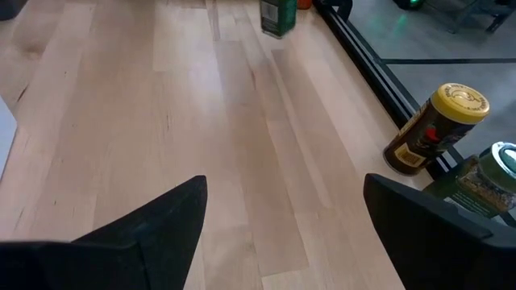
(1) Give your best guess for how wide the yellow-capped spice jar at (x=454, y=109) is. No need to be exact. Write numbers in words.
Solution: two inches
(2) Where along the depth axis is the yellow-capped spice jar at (x=454, y=109), counting from the camera? No need to be exact. Write numbers in words.
Solution: ten inches
